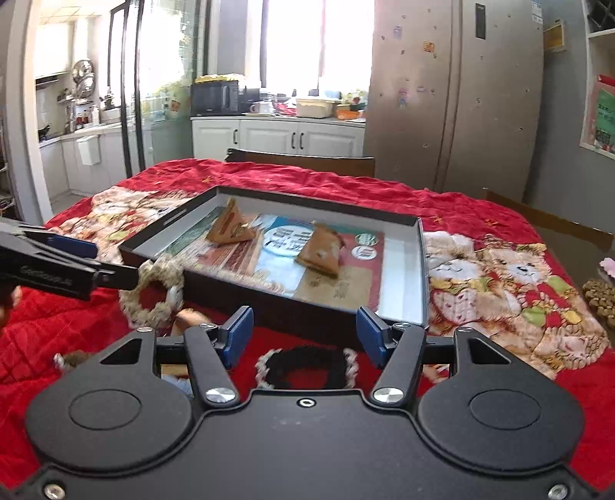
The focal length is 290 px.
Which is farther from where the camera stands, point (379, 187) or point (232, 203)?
point (379, 187)

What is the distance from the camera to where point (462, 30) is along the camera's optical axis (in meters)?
0.93

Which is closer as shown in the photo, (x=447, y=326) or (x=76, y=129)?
(x=447, y=326)

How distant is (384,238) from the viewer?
1.245 ft

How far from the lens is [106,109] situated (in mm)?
2715

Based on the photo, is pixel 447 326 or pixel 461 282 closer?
pixel 447 326

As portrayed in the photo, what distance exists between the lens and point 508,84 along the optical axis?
968mm

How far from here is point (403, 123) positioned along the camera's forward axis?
1.25 meters

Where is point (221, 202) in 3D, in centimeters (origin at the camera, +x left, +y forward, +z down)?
(13.7, 44.7, -6.5)

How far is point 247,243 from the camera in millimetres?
358

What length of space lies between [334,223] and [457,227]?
21.6cm

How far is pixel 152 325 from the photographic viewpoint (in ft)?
0.73

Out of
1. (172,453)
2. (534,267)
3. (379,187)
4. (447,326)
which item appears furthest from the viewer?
(379,187)

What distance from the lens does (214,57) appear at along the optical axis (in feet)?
6.68

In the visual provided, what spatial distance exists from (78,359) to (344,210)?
0.36m

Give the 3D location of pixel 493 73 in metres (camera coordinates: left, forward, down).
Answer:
(-0.898, 0.973, -0.811)

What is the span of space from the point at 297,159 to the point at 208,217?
509 millimetres

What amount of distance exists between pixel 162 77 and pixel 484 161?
222.1 centimetres

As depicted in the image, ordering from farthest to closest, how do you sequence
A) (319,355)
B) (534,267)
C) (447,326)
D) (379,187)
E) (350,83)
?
1. (350,83)
2. (379,187)
3. (534,267)
4. (447,326)
5. (319,355)

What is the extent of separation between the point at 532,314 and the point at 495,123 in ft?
4.11

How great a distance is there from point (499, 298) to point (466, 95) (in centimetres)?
123.5

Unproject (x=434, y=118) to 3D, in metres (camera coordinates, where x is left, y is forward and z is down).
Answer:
(-0.618, 1.189, -0.596)

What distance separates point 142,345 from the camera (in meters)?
0.07
